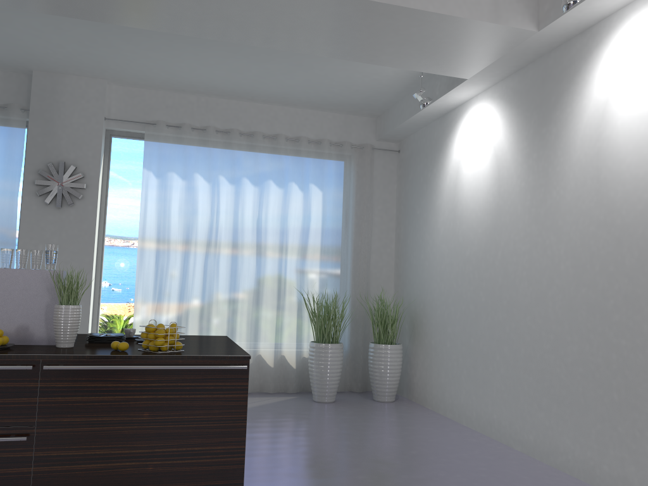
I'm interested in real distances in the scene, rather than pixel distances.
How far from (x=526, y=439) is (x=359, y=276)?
3.02m

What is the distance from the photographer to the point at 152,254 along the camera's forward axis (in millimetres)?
6353

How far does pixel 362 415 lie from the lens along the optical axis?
18.5ft

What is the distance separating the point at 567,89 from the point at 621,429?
8.01 ft

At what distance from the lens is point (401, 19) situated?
4.04 meters

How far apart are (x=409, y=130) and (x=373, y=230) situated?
134cm

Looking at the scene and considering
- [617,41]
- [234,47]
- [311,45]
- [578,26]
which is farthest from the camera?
[234,47]

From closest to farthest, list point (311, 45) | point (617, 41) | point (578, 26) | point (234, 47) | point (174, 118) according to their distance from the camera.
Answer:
point (617, 41) → point (578, 26) → point (311, 45) → point (234, 47) → point (174, 118)

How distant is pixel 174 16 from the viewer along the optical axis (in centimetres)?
412

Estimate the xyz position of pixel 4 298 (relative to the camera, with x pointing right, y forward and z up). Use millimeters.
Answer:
(-1884, 3305, -326)

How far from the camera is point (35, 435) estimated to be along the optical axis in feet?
9.46

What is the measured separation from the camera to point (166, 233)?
6.45m

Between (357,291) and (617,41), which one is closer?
(617,41)

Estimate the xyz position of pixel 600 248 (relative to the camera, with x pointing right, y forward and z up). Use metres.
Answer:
(1.89, 3.83, -0.04)

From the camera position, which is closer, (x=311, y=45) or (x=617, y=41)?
(x=617, y=41)

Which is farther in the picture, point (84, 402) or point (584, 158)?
point (584, 158)

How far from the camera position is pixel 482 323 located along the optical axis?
5180mm

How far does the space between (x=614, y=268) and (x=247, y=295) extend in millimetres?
4088

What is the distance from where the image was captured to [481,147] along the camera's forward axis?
5.37m

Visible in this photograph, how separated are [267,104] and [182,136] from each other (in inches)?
44.7

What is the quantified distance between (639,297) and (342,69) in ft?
11.7

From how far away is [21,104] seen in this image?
618 cm

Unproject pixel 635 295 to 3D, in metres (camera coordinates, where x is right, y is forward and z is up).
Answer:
(1.95, 3.52, -0.33)
